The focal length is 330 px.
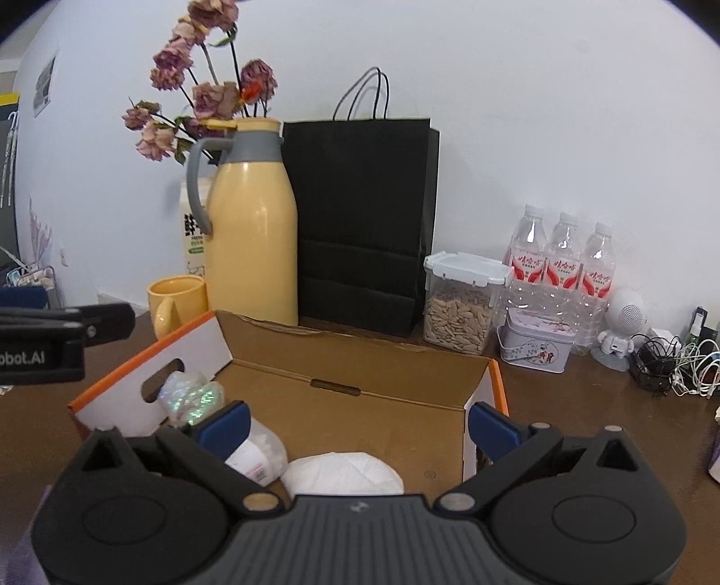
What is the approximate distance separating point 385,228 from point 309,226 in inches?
5.13

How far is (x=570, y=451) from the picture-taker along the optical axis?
7.5 cm

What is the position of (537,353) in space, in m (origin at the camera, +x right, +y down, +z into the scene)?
(0.252, 0.040, 0.430)

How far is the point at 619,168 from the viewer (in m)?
0.387

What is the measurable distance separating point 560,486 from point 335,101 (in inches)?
25.45

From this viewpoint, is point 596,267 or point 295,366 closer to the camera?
point 295,366

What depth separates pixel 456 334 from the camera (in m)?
0.467

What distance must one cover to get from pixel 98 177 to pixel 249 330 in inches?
41.44

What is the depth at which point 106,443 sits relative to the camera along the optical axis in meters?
0.068

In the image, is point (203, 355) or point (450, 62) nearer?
point (203, 355)

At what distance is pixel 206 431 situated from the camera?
0.097m

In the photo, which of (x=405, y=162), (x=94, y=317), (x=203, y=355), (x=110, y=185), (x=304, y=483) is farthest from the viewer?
(x=110, y=185)

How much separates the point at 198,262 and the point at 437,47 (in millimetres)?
569

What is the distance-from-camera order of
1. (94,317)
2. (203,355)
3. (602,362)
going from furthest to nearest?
1. (602,362)
2. (203,355)
3. (94,317)

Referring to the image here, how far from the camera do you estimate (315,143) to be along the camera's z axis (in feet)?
1.549

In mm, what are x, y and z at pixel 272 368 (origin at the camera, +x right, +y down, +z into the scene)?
(-106, 52, 393)

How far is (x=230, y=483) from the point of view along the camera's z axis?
6.2 centimetres

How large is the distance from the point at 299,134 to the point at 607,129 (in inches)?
20.49

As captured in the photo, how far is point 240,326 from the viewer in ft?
1.256

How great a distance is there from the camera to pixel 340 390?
14.53 inches

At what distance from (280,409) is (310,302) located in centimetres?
25.6

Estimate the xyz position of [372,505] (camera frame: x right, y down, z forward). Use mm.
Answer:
(2, 33, 56)

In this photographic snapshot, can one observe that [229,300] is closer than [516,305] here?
Yes
